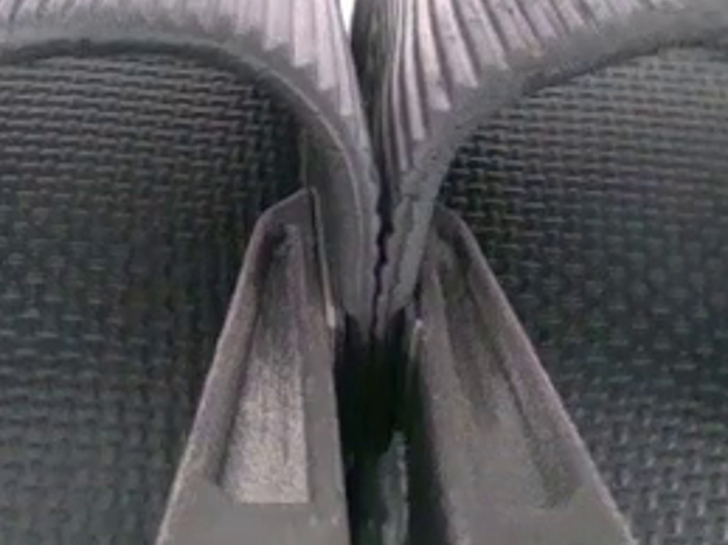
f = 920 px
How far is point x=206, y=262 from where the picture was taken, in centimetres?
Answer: 14.8
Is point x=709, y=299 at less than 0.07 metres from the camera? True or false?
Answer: false
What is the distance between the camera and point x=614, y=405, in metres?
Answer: 0.145
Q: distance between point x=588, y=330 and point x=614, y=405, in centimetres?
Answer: 1.3
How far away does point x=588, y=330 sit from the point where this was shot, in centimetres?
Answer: 15.1
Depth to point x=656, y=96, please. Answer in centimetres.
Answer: 17.0
